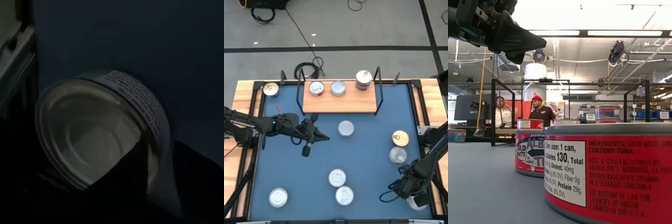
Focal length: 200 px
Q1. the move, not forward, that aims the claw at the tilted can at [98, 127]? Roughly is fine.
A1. For a straight-on approach to the tilted can at [98, 127], shift the end effector 3 centimeters left and 1 centimeter up.

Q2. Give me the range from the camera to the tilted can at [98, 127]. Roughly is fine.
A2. The tilted can at [98, 127] has a depth from the camera of 11 centimeters.

